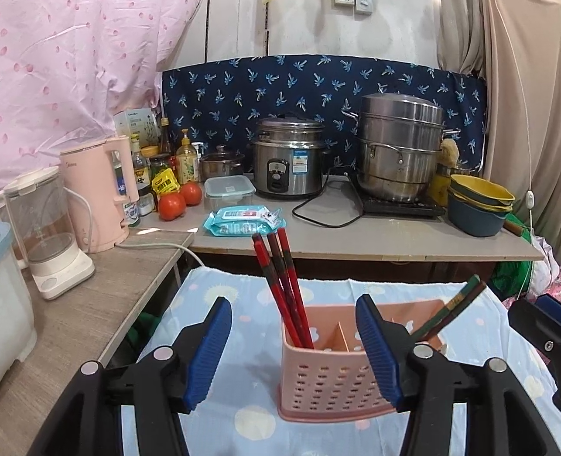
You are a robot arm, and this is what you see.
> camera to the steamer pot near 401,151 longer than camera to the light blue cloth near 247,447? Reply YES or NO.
YES
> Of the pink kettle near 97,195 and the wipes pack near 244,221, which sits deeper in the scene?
the wipes pack
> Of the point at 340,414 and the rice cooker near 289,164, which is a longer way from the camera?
the rice cooker near 289,164
